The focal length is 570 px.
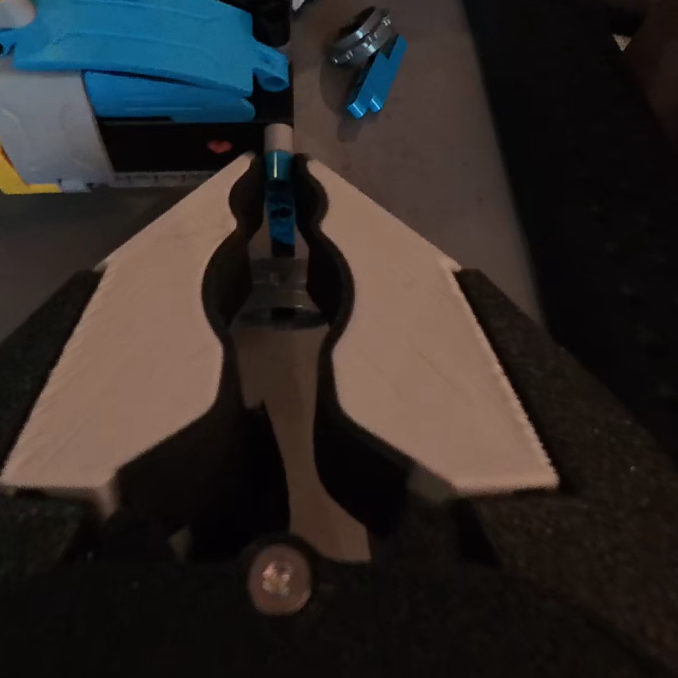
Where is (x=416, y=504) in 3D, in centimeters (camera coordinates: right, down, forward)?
(0.8, 1.7, 7.4)

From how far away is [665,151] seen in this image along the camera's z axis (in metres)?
0.302

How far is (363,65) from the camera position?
0.931 feet

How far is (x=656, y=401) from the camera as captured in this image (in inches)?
8.48

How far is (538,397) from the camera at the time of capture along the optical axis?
79 millimetres

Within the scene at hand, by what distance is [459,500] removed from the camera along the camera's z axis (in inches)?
2.74

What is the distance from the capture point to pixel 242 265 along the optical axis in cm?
10.3

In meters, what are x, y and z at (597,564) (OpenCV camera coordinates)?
(0.025, 0.020, 0.066)

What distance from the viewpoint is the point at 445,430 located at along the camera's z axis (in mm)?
75

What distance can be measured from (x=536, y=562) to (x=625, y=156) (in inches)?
11.03

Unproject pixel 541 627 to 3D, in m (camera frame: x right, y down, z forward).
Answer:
(0.016, 0.023, 0.057)

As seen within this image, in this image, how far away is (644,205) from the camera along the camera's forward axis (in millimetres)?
272

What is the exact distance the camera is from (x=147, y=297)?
0.284 feet
